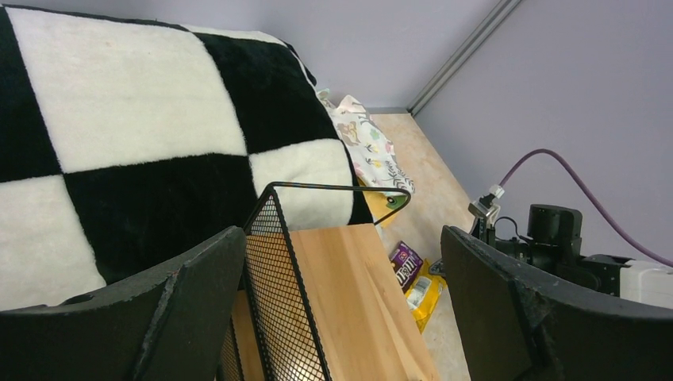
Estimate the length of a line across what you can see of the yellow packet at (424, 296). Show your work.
True size ≈ 5.1 cm
Edge pixels: (408, 288), (437, 303)
Size in pixels = √((437 - 408)² + (303 - 288)²) = 33 px
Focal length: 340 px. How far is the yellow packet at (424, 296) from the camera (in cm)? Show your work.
Depth = focal length · true size / size in pixels = 340 · 5.1 / 33 = 52.5 cm
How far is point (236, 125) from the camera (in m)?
0.34
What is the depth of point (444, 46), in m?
0.81
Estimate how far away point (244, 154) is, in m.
0.34
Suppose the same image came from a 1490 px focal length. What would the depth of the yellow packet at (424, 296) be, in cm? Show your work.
Depth = focal length · true size / size in pixels = 1490 · 5.1 / 33 = 230.3 cm
